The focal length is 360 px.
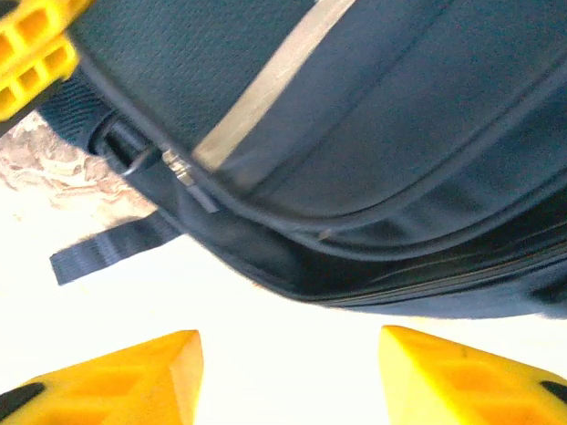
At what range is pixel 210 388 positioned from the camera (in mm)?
237

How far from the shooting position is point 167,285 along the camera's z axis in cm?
24.5

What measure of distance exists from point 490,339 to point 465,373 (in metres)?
0.136

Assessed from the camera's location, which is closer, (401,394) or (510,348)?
(401,394)

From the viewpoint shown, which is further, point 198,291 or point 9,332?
point 9,332

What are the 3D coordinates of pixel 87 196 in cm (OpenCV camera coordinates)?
(-14.6, -1.2, 26.5)

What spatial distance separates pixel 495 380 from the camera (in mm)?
67

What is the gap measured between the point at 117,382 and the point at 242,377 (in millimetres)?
171

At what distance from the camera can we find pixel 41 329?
11.23 inches

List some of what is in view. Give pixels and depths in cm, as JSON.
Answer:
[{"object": "loose strap", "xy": [104, 252], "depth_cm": 26.2}]

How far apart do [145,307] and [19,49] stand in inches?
7.33

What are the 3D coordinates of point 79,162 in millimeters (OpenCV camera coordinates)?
(-153, -37, 267)

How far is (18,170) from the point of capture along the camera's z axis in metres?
0.287

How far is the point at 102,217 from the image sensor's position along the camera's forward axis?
262 millimetres

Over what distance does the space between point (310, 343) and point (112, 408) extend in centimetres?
16.8

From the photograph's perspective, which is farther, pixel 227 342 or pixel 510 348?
pixel 227 342

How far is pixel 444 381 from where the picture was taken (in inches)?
2.56

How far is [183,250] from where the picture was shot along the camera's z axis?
240 millimetres
